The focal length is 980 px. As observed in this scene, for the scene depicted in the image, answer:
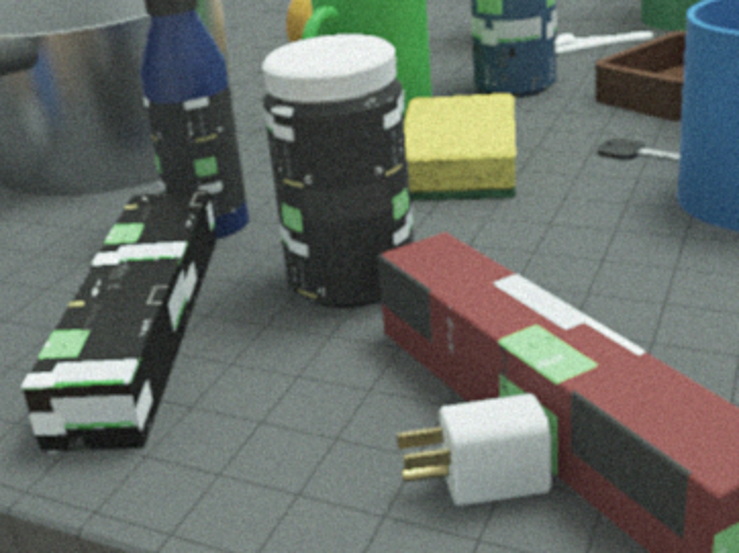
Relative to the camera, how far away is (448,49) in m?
0.89

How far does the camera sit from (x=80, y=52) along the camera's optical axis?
0.62m

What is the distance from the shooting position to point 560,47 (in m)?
0.84

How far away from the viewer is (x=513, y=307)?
0.41m

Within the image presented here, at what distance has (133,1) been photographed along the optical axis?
0.79 metres

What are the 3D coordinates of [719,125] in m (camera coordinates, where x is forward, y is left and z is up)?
(0.522, -0.180, 0.079)

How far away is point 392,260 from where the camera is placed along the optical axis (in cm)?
45.1

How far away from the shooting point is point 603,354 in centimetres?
37.3

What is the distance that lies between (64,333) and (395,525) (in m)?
0.17

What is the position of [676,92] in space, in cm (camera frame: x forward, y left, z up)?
(67.7, -20.6, 12.4)

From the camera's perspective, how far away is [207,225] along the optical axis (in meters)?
0.56

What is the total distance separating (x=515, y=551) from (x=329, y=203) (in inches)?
7.45
